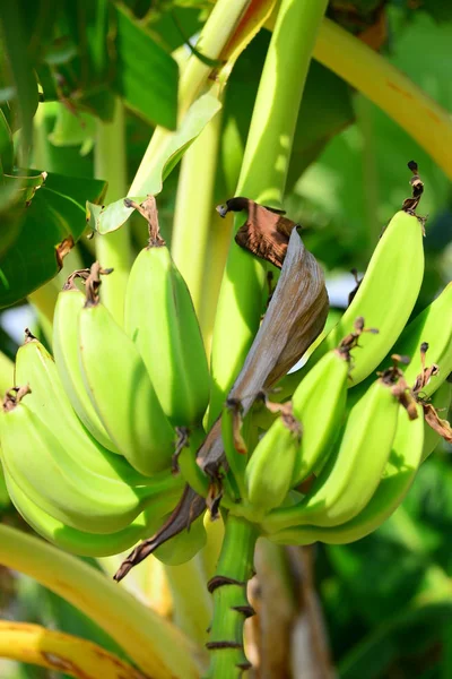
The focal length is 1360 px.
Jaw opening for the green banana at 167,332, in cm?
3.8
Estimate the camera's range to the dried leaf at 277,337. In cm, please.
77.2
